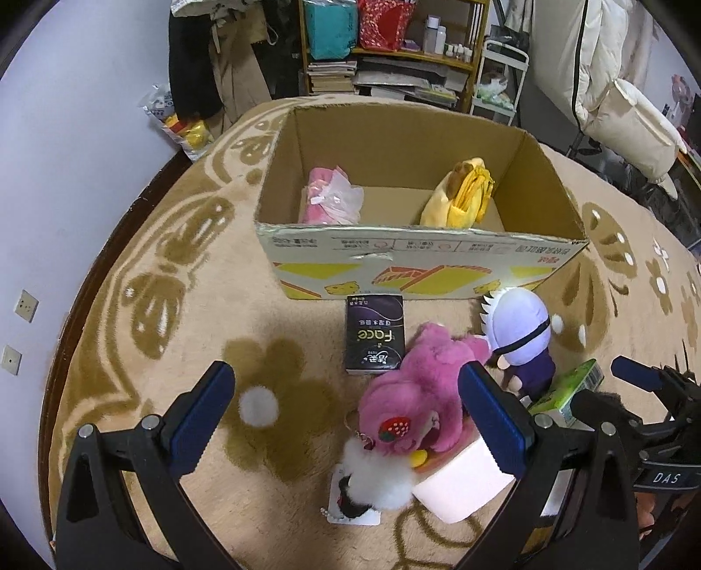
Out of the pink soft toy @ (431, 372) and the white fluffy keychain toy @ (381, 478), the one further from the camera is the pink soft toy.
Seen from the camera, the open cardboard box @ (421, 259) lies at a depth of 174 mm.
The pink-white pack @ (460, 487) appears at a camera distance of 128 mm.
When the dark outfit @ (536, 374) and the pink plush bear @ (416, 395) are compared by distance to the camera, the closer is the pink plush bear.
The yellow plush @ (460, 193) is at a depth of 210 mm.
